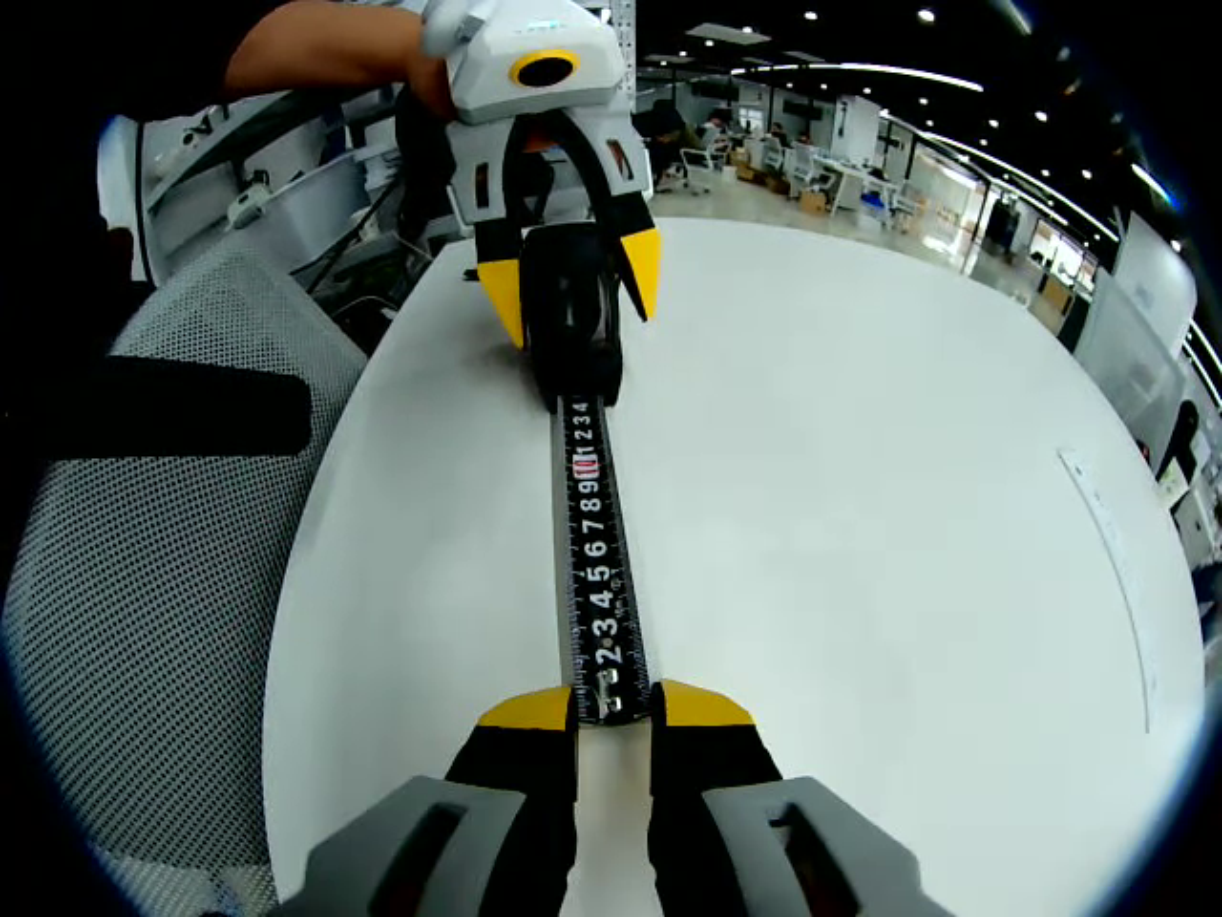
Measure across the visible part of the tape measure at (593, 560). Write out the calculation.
Real size ≈ 2.2 cm
Endpoints: (568, 564), (627, 555)
Size in pixels = √((627 - 568)² + (564 - 555)²) = 60 px
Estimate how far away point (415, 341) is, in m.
0.262
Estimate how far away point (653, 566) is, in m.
0.155
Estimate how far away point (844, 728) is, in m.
0.111
